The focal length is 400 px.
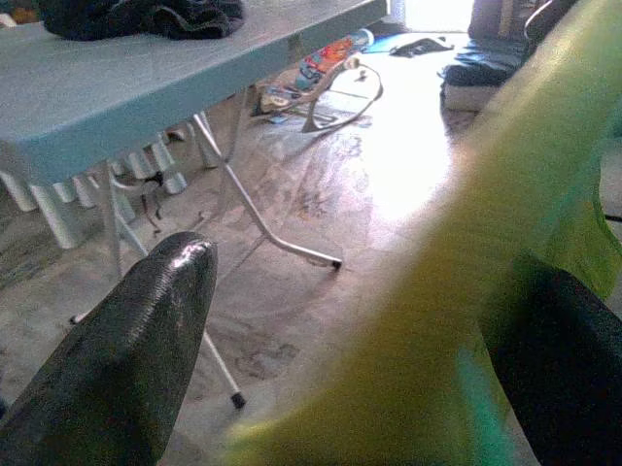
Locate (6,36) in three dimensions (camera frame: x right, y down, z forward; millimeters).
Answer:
(-650, -416, 829)

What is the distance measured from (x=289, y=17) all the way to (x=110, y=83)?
1.255ft

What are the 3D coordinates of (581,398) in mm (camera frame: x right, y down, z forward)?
(44, 27, 63)

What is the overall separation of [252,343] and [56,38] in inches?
31.28

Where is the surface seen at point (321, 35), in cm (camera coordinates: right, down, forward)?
(1.3, -33.9, 67.2)

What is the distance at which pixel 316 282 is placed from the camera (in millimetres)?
1170

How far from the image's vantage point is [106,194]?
734 millimetres

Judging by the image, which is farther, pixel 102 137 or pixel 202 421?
pixel 202 421

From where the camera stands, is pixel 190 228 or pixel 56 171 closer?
pixel 56 171

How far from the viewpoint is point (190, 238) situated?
0.092m

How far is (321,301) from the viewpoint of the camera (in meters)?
1.115

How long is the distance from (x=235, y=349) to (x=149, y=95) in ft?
2.462

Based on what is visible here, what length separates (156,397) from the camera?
6.5 centimetres

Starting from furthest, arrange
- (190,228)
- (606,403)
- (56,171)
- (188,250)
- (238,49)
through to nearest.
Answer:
1. (190,228)
2. (238,49)
3. (56,171)
4. (188,250)
5. (606,403)

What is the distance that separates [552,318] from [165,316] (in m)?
0.069

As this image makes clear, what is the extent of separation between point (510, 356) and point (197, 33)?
661 mm

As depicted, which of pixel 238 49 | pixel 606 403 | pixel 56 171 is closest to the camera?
pixel 606 403

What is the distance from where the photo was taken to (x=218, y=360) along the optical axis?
36.09 inches

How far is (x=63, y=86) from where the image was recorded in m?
0.467

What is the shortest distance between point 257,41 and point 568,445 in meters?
0.611

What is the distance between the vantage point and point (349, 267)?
1.211 meters

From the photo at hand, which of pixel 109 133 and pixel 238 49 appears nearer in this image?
pixel 109 133

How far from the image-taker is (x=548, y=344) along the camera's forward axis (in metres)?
0.071
